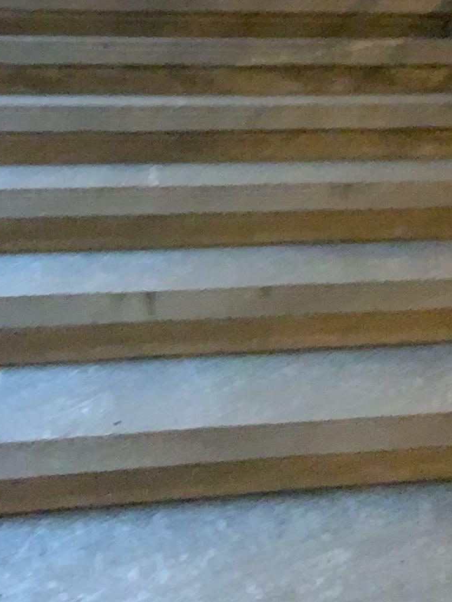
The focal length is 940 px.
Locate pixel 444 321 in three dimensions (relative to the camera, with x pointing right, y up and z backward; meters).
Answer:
(0.46, -0.04, -1.97)

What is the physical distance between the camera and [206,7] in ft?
9.33

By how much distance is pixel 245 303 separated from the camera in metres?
1.89

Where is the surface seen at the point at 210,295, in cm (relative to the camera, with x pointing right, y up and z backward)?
(-3, 1, -187)

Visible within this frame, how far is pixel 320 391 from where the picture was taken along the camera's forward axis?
1.69 meters

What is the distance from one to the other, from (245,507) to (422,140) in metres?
1.32

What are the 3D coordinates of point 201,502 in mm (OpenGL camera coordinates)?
(-42, -344, -1624)

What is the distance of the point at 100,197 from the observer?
6.88 ft

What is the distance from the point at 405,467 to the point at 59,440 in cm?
61

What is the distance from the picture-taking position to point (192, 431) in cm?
157

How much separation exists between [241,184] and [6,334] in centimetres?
64

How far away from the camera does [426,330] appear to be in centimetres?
197

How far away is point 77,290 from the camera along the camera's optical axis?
185cm

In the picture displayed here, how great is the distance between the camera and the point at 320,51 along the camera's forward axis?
8.99 ft

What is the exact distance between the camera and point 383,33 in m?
2.89
